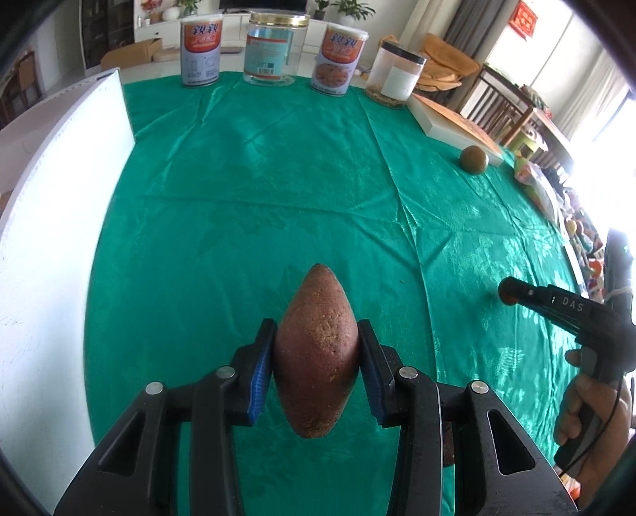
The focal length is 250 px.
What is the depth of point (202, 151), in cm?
21.3
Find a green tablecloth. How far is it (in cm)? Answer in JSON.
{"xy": [258, 190], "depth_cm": 20.4}
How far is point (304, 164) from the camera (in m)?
0.23
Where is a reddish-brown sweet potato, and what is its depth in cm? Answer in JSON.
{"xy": [316, 353], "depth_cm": 9.3}
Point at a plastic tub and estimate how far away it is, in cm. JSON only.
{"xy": [397, 73], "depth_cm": 30.2}
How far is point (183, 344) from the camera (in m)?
0.14
